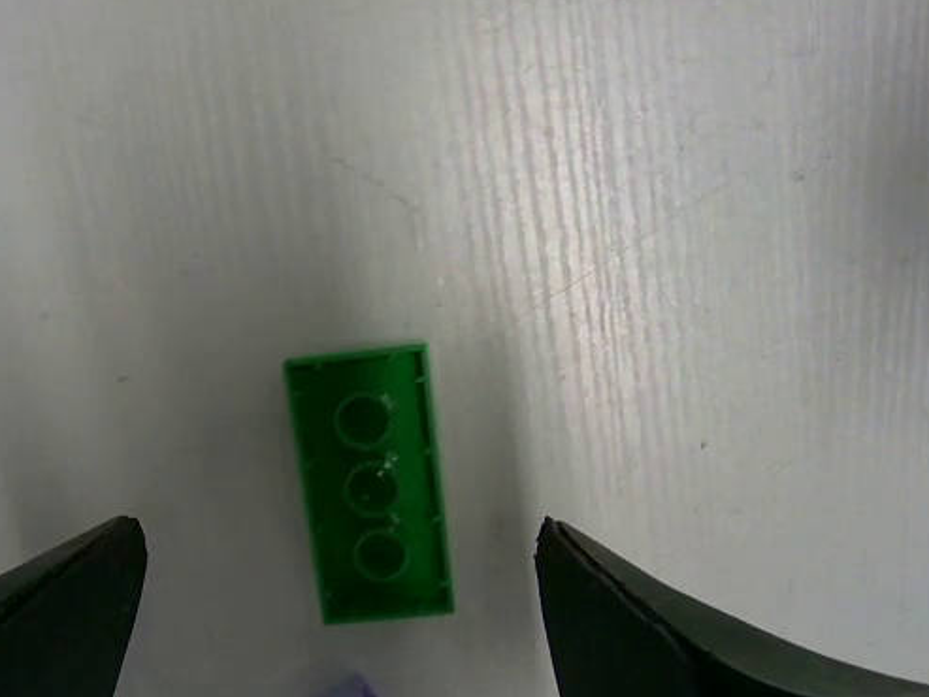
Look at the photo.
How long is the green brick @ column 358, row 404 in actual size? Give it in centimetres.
6.4

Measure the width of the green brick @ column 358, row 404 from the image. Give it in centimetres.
3.1

